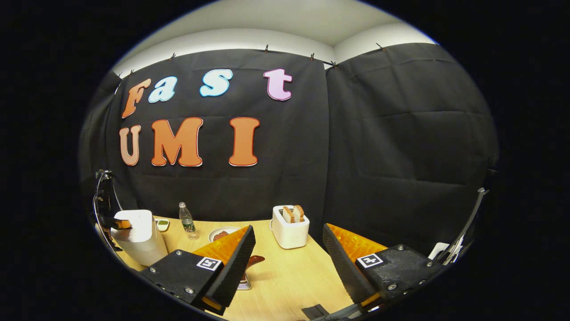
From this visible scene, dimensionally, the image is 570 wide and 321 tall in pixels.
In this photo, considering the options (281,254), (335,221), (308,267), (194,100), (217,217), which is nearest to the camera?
(308,267)

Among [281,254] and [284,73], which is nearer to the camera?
[281,254]

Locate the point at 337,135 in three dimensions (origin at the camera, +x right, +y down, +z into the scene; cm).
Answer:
(31.8, -20.2, 85.0)

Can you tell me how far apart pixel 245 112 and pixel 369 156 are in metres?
0.720

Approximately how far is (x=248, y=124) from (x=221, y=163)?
0.283m

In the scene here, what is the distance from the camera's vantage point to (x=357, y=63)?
661 mm

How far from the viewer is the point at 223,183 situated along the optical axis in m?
0.731

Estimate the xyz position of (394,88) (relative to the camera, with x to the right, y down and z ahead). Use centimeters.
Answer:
(57.5, -45.8, 49.5)

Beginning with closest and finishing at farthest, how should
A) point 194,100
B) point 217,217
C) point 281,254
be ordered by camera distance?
point 281,254
point 194,100
point 217,217

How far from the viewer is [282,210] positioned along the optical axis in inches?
23.74

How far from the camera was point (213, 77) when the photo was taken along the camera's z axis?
0.614m

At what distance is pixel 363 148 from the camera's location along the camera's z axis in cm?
69.5

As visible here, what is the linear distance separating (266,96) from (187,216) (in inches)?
31.94

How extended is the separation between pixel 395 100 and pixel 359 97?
241mm

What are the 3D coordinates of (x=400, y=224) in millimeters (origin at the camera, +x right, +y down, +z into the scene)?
(547, 333, 467)

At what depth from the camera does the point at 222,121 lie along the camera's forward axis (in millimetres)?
682

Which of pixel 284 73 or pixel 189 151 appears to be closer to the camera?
pixel 189 151

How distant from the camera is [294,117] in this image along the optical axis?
821 mm

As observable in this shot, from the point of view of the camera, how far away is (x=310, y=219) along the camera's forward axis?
935 mm

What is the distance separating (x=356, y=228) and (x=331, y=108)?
2.875 feet

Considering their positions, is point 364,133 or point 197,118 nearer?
point 197,118

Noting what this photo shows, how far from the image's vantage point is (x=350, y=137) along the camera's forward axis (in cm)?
76.6

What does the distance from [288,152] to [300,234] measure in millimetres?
515
